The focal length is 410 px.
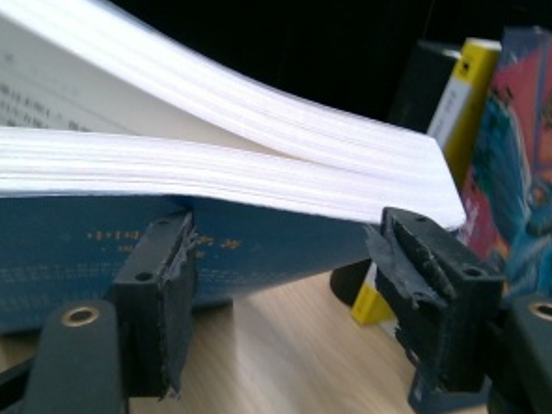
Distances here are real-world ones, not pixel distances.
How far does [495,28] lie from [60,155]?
1644 mm

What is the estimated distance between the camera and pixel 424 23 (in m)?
1.481

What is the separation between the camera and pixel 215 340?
29.6 cm

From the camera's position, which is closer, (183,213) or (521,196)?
(183,213)

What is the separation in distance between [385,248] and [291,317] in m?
0.246

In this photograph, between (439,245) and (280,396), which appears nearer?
(439,245)

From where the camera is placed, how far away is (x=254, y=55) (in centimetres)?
134.3

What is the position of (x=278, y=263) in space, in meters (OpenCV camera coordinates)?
(0.001, 0.027, 0.193)

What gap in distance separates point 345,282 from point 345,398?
0.322 ft

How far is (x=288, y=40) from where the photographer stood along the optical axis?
134.2 cm

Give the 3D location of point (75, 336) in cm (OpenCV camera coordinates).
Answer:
(-3.0, 2.0, 5.9)

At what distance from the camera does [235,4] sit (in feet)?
4.051

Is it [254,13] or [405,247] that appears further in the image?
[254,13]

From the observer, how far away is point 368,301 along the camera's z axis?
32.6cm

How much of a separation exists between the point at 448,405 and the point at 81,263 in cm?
25.7

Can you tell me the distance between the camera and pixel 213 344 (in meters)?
0.292

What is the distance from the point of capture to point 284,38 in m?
1.342

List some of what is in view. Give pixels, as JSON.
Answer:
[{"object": "page block", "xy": [138, 163]}]
